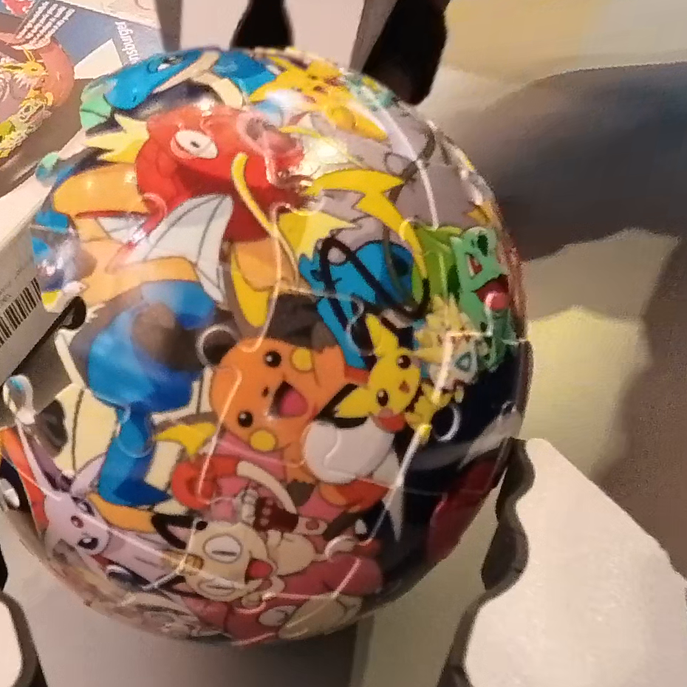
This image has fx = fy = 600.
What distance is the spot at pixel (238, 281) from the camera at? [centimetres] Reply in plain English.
Looking through the camera, the spot at pixel (238, 281) is about 9.0 cm away.
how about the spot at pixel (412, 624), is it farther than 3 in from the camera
yes
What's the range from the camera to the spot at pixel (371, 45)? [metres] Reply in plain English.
From where the picture was taken, the spot at pixel (371, 45) is about 0.186 m away.
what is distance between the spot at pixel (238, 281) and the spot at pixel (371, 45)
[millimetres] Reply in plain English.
The direct distance between the spot at pixel (238, 281) and the spot at pixel (371, 45) works out to 120 mm.
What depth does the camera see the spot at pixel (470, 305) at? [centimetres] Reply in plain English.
The range from the camera to the spot at pixel (470, 305) is 10.6 cm.
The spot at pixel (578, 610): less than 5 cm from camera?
no
